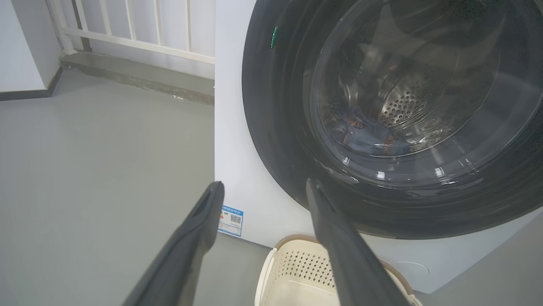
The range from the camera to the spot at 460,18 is 228 mm.
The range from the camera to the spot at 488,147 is 287 mm.
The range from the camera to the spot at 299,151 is 330 mm.
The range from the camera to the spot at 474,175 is 295 mm.
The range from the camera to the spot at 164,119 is 864 mm.
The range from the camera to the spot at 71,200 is 549 mm.
